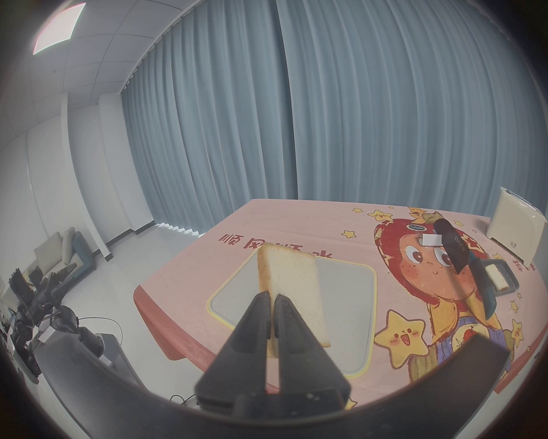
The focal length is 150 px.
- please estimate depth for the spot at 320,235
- Estimated at 36.7 cm.
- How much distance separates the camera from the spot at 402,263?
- Somewhere near 23.4 cm.
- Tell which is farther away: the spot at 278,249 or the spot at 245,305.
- It would be the spot at 245,305.
